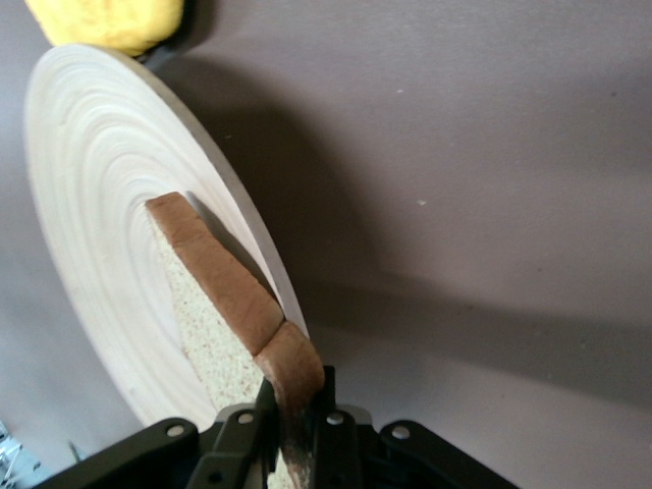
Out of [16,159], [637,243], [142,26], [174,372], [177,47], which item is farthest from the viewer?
[16,159]

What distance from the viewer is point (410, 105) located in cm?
15.7

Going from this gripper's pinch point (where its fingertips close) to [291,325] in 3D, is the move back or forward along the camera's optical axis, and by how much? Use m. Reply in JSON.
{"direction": "back", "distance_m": 0.031}

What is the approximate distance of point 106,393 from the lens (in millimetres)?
491

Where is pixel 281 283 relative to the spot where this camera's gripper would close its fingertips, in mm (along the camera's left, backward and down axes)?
(6, 25, -47)

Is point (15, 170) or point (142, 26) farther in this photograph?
point (15, 170)

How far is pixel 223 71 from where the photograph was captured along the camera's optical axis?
0.20 meters

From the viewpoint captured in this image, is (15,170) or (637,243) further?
(15,170)

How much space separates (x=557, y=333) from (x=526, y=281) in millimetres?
26

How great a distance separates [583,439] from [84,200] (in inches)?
11.85

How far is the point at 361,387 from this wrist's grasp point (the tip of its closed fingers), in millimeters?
82

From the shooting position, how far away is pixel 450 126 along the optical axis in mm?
152

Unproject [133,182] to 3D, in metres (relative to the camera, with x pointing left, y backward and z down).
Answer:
(0.106, -0.213, -0.034)

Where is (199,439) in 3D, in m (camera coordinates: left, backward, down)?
(0.037, -0.113, 0.056)

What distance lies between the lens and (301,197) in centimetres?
20.4

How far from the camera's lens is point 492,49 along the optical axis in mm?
135

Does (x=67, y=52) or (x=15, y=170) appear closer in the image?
(x=67, y=52)

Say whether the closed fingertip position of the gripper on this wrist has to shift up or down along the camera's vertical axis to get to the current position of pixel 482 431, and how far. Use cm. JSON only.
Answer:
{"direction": "down", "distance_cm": 3.6}

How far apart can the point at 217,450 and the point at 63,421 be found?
2.459 feet

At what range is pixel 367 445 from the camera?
112 millimetres

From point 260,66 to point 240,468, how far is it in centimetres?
16.8

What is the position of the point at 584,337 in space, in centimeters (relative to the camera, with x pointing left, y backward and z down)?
(-10.2, -15.6, 3.7)

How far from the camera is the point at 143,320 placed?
0.904 ft

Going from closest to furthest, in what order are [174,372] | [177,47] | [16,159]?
[177,47] → [174,372] → [16,159]

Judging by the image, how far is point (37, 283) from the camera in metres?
0.47

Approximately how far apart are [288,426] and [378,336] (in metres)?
0.10

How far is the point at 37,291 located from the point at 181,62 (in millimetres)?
420
